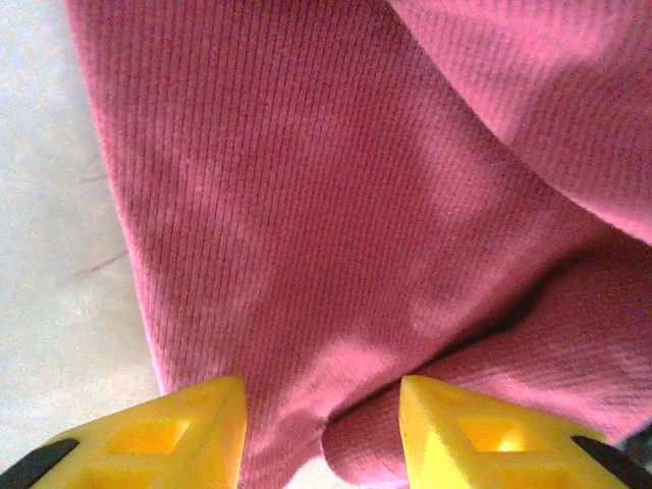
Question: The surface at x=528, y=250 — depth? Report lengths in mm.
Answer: 105 millimetres

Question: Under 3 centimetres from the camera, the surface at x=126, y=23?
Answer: no

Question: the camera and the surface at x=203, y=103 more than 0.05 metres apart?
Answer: yes

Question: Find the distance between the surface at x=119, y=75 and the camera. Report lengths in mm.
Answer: 70 millimetres

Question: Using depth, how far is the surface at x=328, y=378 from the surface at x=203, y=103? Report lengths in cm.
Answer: 7.9 centimetres

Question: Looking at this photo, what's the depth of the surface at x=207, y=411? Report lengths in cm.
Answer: 7.3 centimetres

